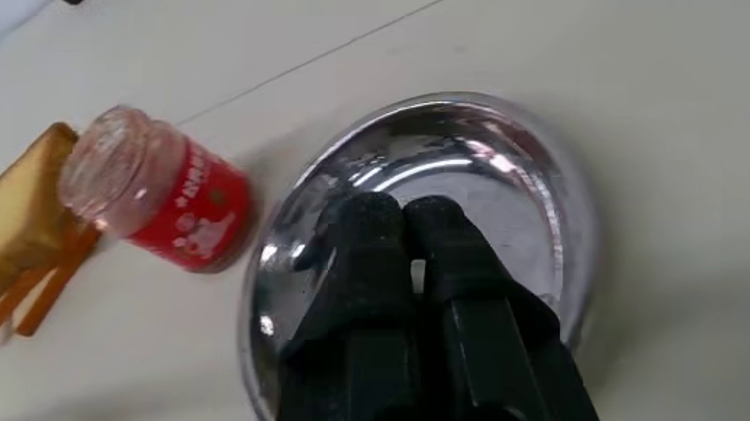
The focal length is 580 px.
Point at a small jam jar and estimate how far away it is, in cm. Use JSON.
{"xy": [137, 177], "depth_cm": 24.5}
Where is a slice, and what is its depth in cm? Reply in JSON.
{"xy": [13, 231], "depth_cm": 36.5}
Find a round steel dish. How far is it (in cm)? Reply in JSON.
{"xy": [464, 147], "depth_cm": 21.5}
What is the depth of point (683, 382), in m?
0.148
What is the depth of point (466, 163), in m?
0.216
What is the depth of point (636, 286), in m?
0.165
